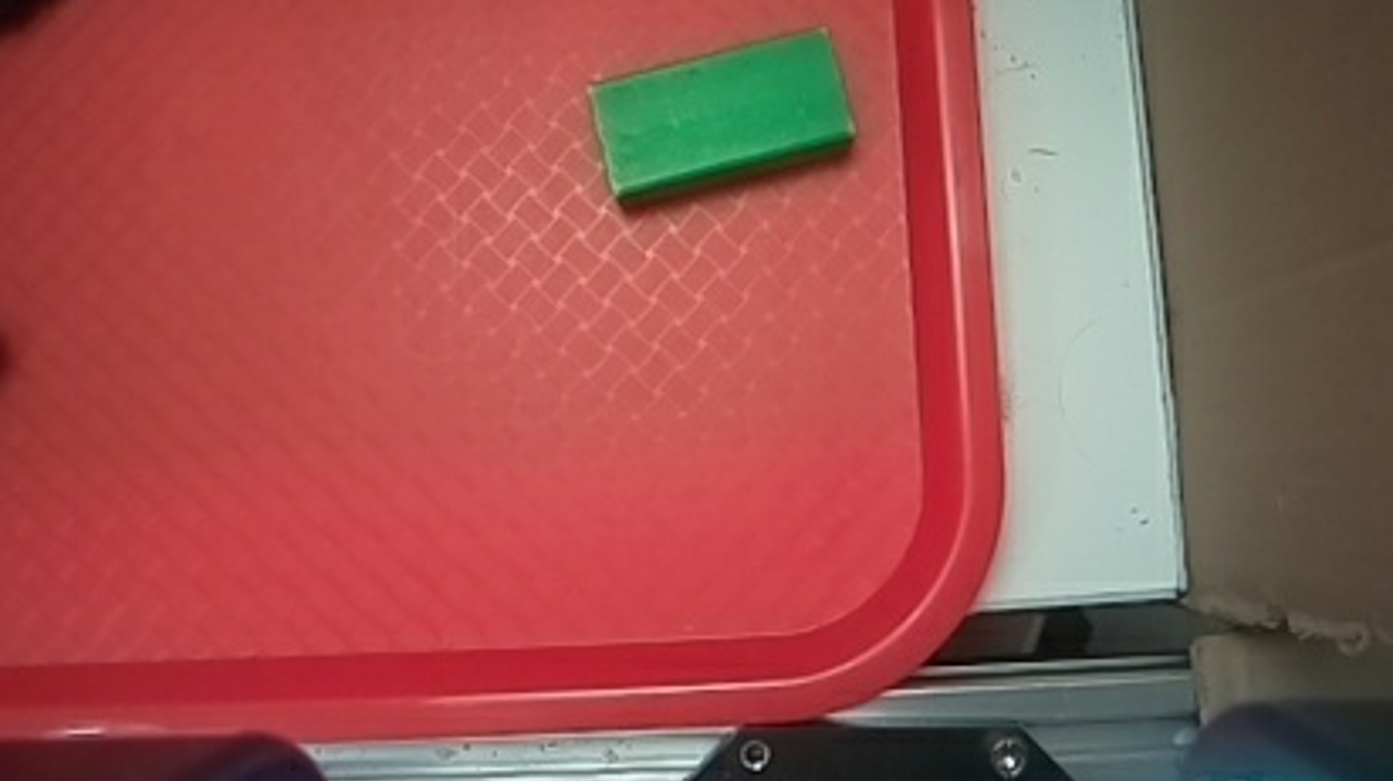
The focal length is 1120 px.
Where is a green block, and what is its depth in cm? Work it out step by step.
Location: (718, 116)
Edge pixels: (598, 148), (844, 86)
Size in pixels = sqrt((844 - 598)^2 + (148 - 86)^2) = 254 px
Physical size: about 6.4 cm
Distance = focal length * physical size / size in pixels = 1120 * 6.4 / 254 = 28.2 cm
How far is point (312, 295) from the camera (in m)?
0.290
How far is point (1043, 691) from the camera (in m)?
0.280
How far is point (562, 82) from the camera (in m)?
0.292
